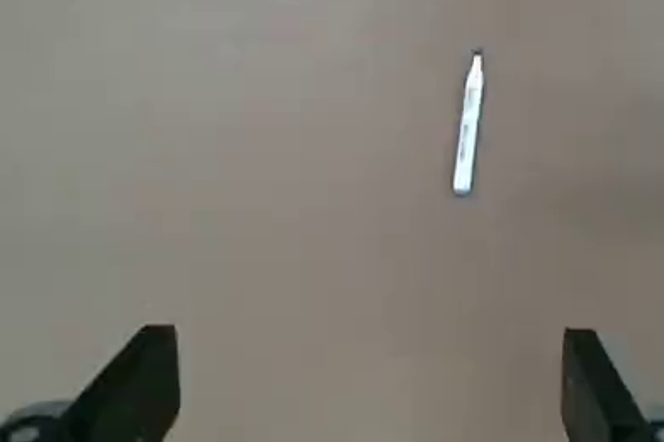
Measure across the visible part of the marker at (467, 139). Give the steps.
Actual size ≈ 13.6 cm
Edge pixels: (461, 195), (477, 51)
Apparent size = sqrt((477 - 461)^2 + (195 - 51)^2) = 145 px
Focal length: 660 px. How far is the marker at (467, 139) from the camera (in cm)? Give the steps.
Depth = focal length * actual size / apparent size = 660 * 13.6 / 145 = 61.9 cm
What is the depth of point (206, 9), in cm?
64.1
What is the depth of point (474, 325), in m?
0.646
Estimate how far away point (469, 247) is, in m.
0.640
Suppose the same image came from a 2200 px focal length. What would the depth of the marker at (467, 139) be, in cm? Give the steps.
Depth = focal length * actual size / apparent size = 2200 * 13.6 / 145 = 206.3 cm
